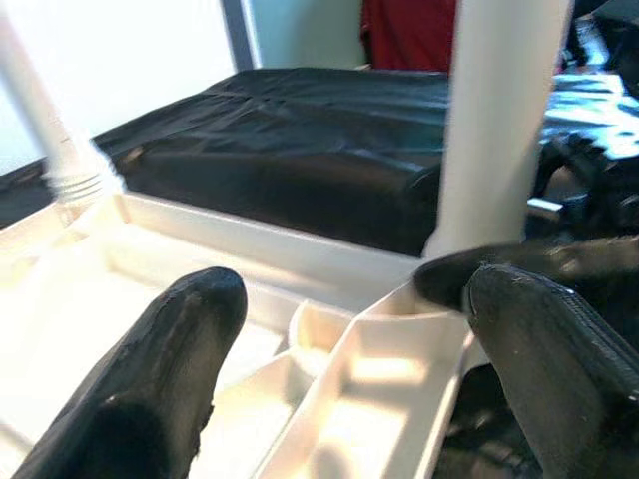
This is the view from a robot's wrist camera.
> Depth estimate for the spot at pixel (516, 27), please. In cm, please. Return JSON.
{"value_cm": 13.6}
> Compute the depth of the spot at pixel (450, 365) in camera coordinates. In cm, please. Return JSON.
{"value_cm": 16.0}
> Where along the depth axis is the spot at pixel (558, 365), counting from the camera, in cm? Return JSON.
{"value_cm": 6.8}
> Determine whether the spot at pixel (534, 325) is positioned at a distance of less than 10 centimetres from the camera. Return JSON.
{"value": true}
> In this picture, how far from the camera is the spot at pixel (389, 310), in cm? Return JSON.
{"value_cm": 17.6}
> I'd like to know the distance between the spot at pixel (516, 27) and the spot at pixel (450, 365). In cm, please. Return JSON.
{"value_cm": 12.6}
